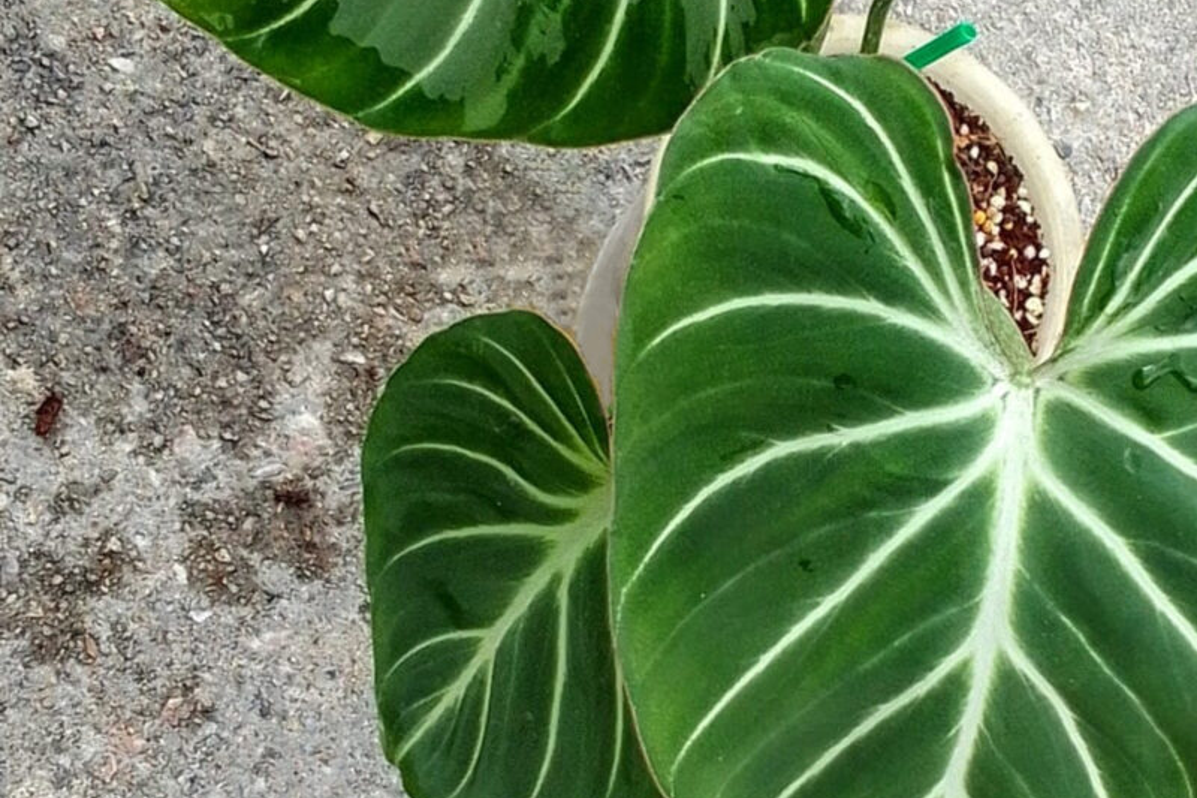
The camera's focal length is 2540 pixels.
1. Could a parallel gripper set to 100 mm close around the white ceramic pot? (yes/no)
No
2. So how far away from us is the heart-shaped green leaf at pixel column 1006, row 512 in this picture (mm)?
About 633 mm
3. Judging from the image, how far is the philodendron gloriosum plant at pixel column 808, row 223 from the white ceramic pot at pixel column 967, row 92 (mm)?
About 242 mm
